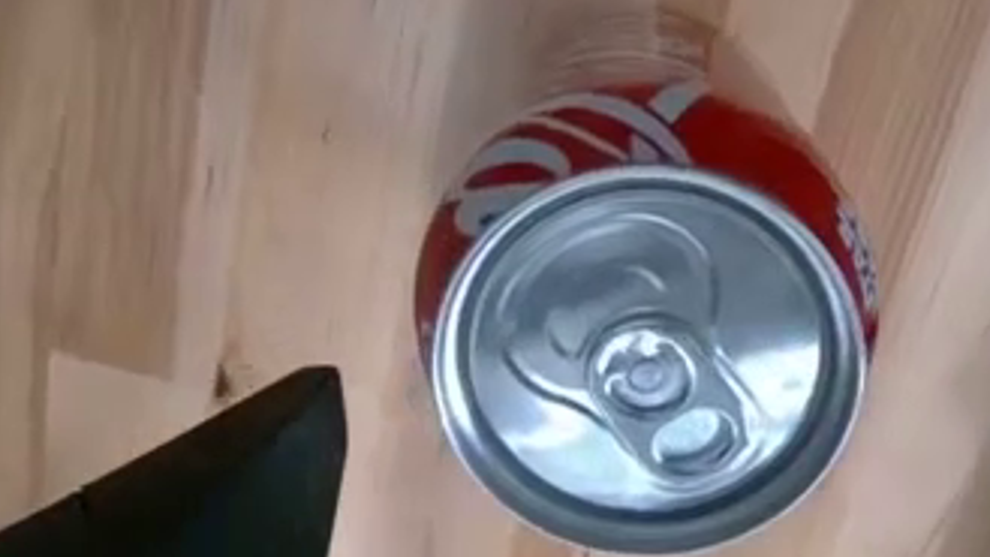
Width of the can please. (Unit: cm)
6.1 centimeters

